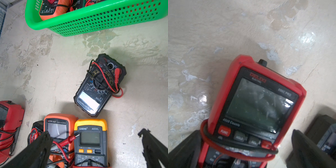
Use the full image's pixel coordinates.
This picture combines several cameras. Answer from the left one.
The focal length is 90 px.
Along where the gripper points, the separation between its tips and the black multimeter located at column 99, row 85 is 4 in.
